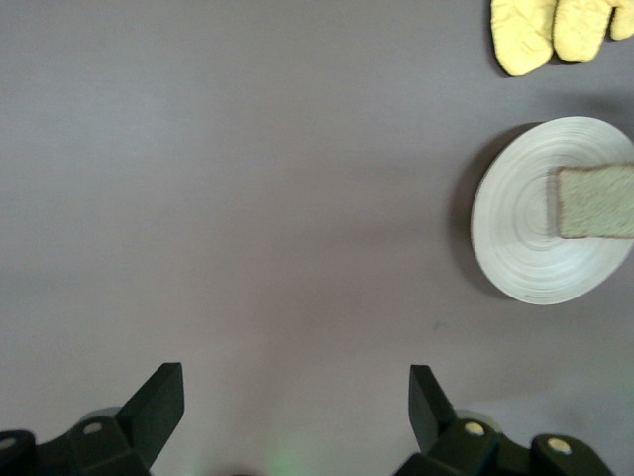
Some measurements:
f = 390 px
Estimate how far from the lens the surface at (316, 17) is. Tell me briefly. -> The surface at (316, 17) sits about 51.4 centimeters away.
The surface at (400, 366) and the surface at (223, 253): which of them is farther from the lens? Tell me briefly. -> The surface at (400, 366), by depth.
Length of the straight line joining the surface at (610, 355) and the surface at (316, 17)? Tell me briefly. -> Approximately 81.4 centimeters.
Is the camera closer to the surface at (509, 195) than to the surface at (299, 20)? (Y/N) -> N
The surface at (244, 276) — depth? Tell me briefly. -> Estimated at 58.9 centimeters.
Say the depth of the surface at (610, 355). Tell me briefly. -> Depth: 74.8 centimeters.
